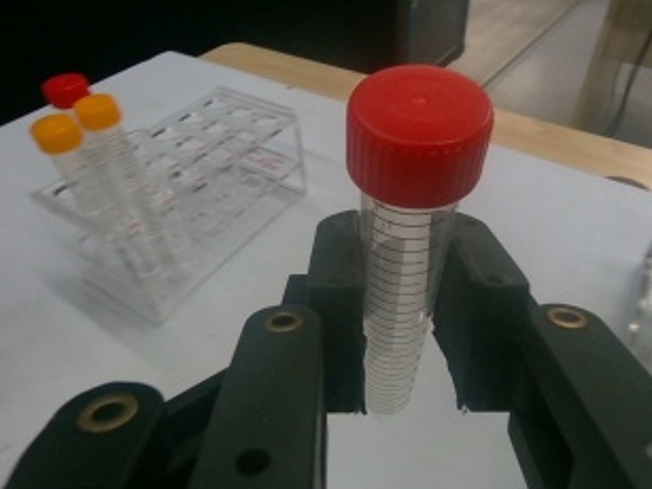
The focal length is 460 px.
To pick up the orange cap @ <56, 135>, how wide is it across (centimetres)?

approximately 1.8cm

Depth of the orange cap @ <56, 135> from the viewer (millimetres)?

approximately 221mm

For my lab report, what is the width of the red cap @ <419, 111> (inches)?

approximately 0.8in

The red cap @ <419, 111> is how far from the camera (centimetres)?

approximately 6.2cm

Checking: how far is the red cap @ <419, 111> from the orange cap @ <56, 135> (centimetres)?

approximately 22.6cm

